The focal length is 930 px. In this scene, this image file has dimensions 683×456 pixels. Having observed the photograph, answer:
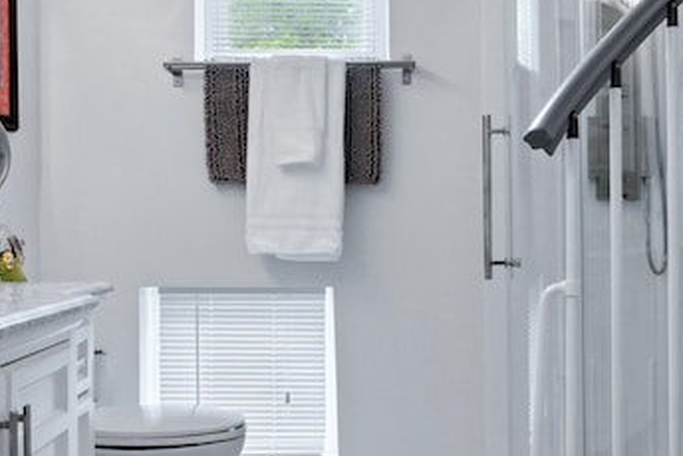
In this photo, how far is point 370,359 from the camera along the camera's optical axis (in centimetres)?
306

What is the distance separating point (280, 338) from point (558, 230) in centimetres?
113

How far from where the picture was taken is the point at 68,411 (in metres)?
1.78

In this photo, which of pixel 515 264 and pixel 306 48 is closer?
pixel 515 264

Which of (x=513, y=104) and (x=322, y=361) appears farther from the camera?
(x=322, y=361)

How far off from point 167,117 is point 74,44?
388mm

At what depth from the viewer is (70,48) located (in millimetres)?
3091

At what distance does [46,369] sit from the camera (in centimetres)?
164

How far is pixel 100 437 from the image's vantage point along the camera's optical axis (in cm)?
239

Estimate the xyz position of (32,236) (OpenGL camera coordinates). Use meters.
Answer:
(-1.00, -0.03, -3.06)

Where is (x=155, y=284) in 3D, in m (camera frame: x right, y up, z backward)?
(-0.61, -0.19, -3.07)

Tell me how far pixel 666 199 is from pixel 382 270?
1.07 meters

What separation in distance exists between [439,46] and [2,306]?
1883 mm

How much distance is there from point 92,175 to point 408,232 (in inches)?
41.4

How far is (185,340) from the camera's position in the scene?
3.17 meters

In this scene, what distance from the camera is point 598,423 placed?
2311 millimetres

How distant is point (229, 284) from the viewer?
3.08 meters

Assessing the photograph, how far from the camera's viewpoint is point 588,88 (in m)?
1.49

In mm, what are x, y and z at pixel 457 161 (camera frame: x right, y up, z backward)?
(384, 219, -3041)

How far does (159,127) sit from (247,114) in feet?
1.01
